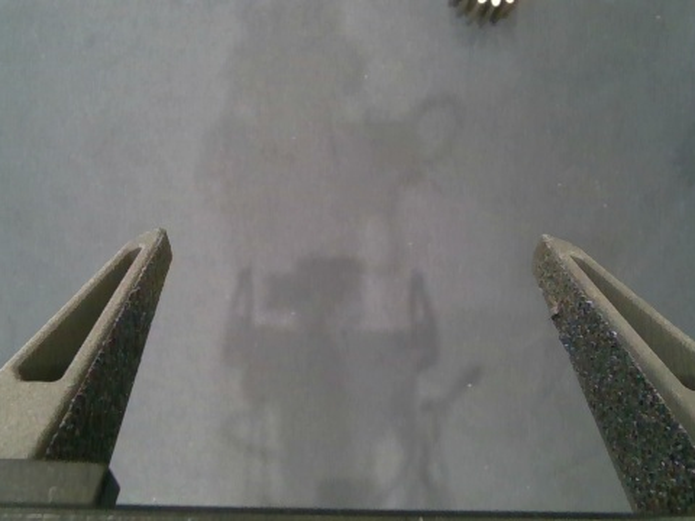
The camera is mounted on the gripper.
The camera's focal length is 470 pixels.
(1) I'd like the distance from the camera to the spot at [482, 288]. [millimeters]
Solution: 302mm.
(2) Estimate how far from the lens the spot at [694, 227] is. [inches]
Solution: 12.2in.
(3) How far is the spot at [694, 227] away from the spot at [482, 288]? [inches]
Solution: 5.4in.
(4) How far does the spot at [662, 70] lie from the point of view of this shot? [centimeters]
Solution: 30.5cm.
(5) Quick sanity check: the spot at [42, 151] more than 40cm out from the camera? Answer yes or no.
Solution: No.
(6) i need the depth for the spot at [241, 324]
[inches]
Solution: 11.6in.
